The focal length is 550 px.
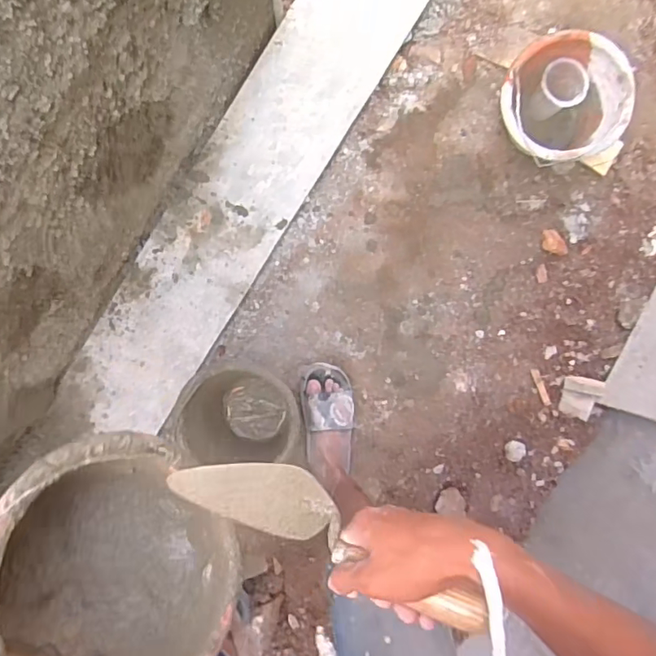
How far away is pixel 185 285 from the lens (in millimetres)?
1236

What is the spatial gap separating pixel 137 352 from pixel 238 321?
24.0 cm

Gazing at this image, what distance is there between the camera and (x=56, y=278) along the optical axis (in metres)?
0.884

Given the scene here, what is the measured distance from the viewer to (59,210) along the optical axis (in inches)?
30.16

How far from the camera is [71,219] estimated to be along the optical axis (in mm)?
816

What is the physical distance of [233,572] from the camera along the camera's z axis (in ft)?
1.952

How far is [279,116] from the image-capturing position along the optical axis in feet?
4.010

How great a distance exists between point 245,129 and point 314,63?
0.703 feet

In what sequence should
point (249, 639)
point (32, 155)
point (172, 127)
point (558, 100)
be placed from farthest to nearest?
1. point (249, 639)
2. point (558, 100)
3. point (172, 127)
4. point (32, 155)

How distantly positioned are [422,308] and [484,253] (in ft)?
0.641

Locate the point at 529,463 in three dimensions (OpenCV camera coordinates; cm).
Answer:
(47.6, 32.0, 128.9)

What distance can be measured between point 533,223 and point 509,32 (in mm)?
456

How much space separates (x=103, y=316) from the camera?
1.232 meters

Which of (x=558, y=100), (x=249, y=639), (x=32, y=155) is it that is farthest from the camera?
(x=249, y=639)

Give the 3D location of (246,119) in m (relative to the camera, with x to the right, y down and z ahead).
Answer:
(-0.183, -0.468, 1.222)

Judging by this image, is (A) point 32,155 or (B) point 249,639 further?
(B) point 249,639

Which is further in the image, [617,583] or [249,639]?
[249,639]

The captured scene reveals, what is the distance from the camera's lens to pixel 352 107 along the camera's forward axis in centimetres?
123.2

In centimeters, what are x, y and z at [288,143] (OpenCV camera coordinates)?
(-8.9, -41.6, 123.1)

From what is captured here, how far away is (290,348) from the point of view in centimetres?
129.6

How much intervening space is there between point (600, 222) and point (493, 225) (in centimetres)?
27.1

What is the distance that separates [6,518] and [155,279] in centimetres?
85.7

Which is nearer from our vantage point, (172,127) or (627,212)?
(172,127)
